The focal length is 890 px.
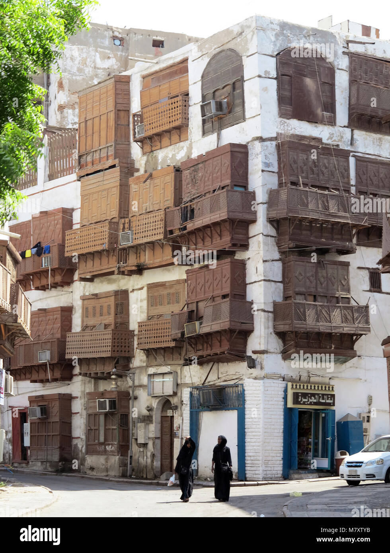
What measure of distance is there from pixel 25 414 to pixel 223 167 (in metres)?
16.9

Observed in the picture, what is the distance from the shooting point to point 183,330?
32.1 m

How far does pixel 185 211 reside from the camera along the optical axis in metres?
32.6

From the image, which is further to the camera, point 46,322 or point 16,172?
point 46,322

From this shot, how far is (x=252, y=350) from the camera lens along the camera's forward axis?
1182 inches

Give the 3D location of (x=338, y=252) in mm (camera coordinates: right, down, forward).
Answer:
(5071, -837, 31438)

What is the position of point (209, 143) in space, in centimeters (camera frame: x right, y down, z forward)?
(54, -495, 3309)

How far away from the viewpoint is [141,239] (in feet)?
112

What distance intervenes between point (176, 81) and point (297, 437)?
1450 centimetres

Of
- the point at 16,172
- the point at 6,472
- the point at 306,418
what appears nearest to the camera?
the point at 16,172

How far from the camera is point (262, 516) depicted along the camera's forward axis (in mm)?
15109

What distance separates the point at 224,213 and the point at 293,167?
2.90 meters

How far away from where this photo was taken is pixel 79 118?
38844 mm

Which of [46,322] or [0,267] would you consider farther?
[46,322]

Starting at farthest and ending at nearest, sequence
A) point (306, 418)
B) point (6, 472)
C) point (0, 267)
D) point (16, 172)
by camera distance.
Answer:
point (6, 472), point (306, 418), point (0, 267), point (16, 172)

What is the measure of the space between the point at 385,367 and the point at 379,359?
0.37m

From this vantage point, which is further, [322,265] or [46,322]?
[46,322]

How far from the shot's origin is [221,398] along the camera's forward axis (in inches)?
1212

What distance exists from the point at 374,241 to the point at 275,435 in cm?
820

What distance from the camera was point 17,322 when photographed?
1021 inches

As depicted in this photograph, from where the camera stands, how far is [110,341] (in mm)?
34844

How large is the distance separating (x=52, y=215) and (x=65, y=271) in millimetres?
2755

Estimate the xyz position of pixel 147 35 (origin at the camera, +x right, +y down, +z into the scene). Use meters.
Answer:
(-2.55, -12.83, 47.28)
